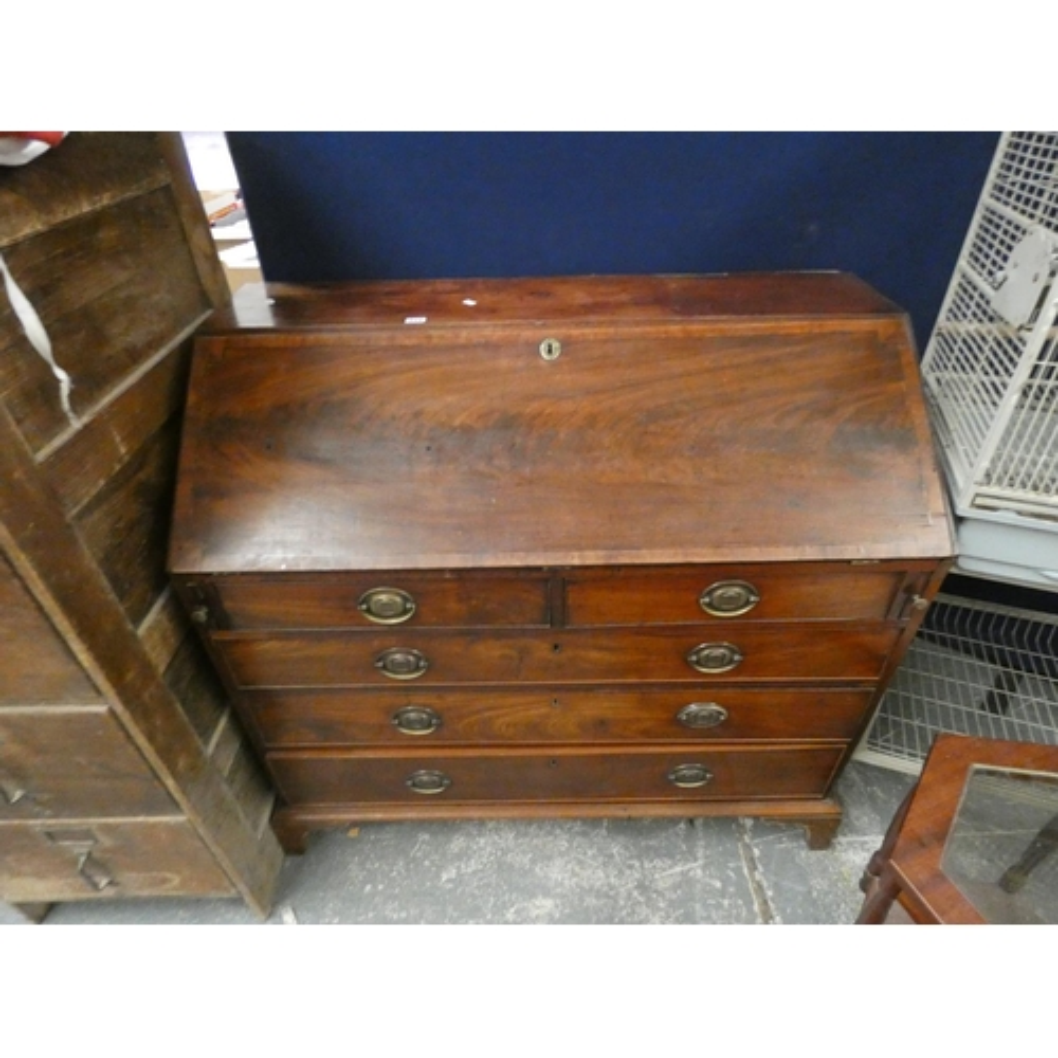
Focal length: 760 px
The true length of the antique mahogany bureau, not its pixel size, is 46.5 inches.
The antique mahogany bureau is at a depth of 41.8 inches.
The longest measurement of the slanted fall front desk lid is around 42.9 inches.
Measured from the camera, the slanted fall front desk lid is 44.5 inches away.
